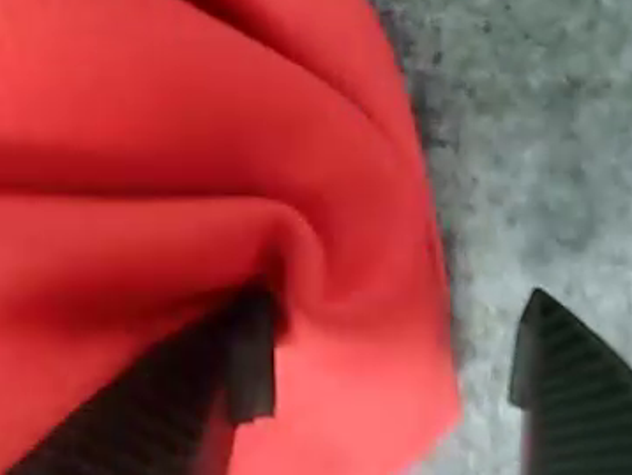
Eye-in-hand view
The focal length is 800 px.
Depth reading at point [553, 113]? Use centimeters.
~12.3 centimetres

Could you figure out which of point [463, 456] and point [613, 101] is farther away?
Point [463, 456]

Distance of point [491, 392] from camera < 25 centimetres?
Yes

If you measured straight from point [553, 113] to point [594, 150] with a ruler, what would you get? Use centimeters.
~0.9 centimetres

